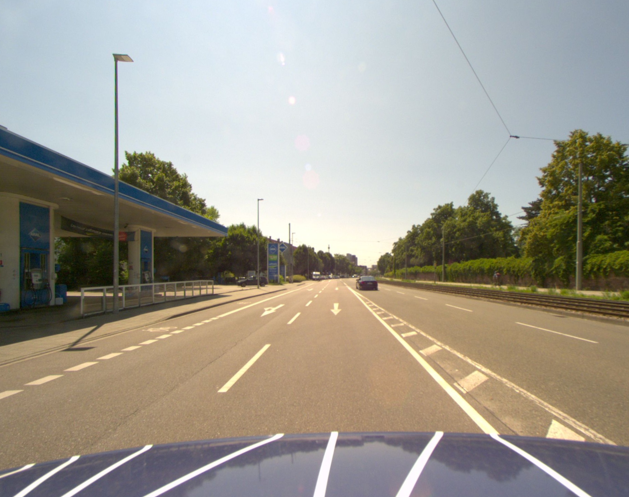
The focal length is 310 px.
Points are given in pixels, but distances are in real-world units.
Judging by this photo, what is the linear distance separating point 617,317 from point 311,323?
1108 cm

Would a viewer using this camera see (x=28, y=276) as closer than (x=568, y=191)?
Yes

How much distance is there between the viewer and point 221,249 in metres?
58.1

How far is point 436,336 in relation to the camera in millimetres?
7695

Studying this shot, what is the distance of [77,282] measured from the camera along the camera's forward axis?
4122 centimetres

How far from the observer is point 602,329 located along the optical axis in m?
8.58

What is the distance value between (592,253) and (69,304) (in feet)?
121

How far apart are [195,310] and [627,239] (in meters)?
38.8

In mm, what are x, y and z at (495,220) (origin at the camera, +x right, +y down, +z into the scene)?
(35766, -5367, 59230)

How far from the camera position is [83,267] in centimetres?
3983

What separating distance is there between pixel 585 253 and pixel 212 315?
98.4 ft

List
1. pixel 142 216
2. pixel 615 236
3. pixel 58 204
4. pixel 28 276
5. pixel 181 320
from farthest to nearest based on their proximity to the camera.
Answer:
pixel 615 236, pixel 142 216, pixel 58 204, pixel 28 276, pixel 181 320

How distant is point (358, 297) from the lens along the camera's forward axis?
69.0 feet

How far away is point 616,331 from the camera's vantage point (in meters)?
8.23

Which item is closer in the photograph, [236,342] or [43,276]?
[236,342]

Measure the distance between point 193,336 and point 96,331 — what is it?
3355 mm

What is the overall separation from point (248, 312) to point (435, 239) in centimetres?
5890

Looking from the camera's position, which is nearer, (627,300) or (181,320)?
(181,320)

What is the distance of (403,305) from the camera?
15603 millimetres

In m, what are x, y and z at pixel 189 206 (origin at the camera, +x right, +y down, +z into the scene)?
(-15.56, -5.13, 41.10)

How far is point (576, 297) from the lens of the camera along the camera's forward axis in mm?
18743

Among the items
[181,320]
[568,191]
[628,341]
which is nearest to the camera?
[628,341]

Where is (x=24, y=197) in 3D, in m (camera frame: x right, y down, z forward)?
(-11.37, -1.92, 13.35)
